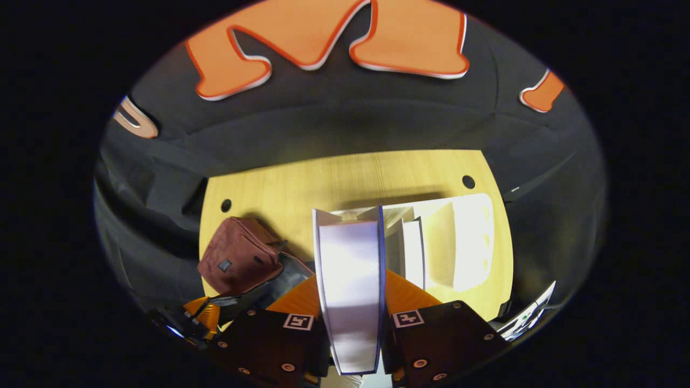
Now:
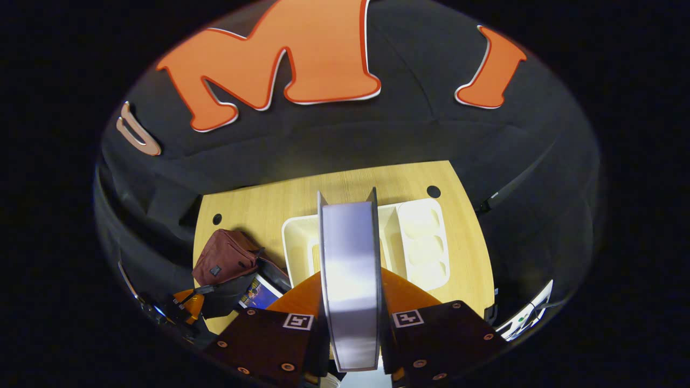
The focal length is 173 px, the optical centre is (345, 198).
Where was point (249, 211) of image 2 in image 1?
[264, 195]
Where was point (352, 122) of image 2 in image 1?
[418, 100]
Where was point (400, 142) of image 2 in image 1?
[452, 129]
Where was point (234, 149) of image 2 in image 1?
[255, 121]
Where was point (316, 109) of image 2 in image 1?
[383, 77]
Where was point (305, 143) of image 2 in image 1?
[353, 118]
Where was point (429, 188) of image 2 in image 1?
[464, 178]
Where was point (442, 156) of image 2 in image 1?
[477, 145]
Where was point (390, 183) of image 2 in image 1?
[426, 170]
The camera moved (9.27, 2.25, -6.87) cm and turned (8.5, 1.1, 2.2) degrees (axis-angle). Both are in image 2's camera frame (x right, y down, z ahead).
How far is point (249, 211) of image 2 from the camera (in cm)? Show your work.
In image 1: (264, 195)
Lens distortion: too large to triangulate
Depth ≈ 57.7 cm
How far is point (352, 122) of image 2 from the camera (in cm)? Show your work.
In image 1: (418, 100)
Lens distortion: too large to triangulate
Depth ≈ 31.7 cm
